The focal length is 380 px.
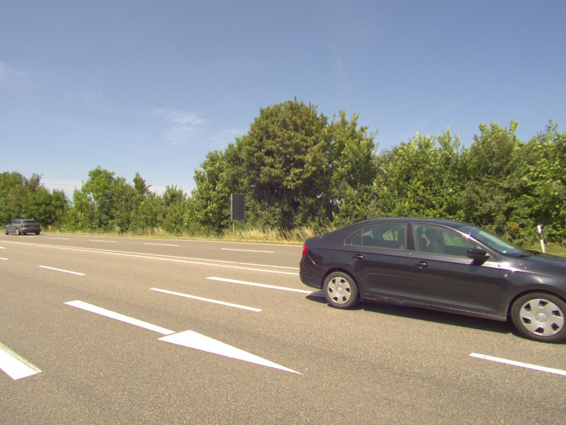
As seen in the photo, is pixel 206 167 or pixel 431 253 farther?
pixel 206 167

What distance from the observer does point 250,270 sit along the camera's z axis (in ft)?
34.4

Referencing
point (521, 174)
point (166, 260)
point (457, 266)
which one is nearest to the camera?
point (457, 266)

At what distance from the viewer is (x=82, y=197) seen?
42.1 m

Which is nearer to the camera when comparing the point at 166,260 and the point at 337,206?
the point at 166,260

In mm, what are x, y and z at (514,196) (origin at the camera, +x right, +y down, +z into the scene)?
(10622, -707, 18632)

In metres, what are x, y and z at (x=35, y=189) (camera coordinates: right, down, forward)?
(-33.09, -2.97, 48.64)

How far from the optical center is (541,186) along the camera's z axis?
17542 mm

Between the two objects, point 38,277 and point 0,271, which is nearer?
point 38,277

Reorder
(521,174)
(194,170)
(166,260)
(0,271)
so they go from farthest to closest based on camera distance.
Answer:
(194,170)
(521,174)
(166,260)
(0,271)

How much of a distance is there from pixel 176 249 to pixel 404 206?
478 inches

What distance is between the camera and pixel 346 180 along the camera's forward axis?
2393 cm

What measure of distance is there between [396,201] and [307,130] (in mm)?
7374

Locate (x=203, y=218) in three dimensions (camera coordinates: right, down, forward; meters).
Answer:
(-6.16, 0.41, 29.10)

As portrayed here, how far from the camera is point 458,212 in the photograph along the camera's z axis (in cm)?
1906

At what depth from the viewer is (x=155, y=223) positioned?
34807 millimetres

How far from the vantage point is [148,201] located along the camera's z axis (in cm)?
4016

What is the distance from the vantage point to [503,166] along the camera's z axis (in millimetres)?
18898

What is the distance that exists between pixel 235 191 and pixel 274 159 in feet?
14.4

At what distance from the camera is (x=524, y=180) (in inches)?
703

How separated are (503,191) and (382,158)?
22.1ft

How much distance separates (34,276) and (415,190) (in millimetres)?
17764

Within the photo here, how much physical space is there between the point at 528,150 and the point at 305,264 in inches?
628
